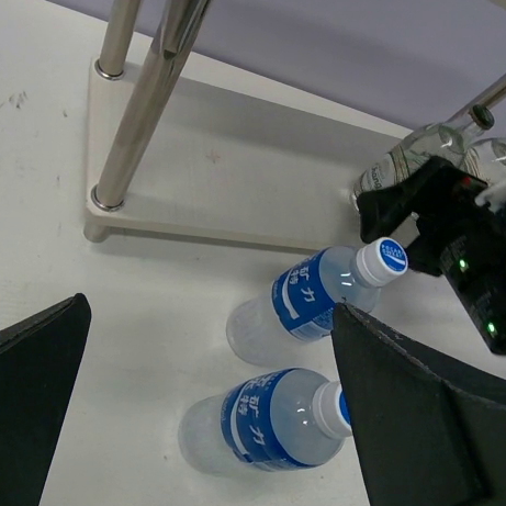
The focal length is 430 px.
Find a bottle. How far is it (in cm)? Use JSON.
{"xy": [282, 420], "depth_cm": 25.7}
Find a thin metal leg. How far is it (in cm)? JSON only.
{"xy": [184, 14], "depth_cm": 22.5}
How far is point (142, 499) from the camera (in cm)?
35.3
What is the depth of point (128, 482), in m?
0.354
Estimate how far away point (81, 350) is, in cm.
14.5
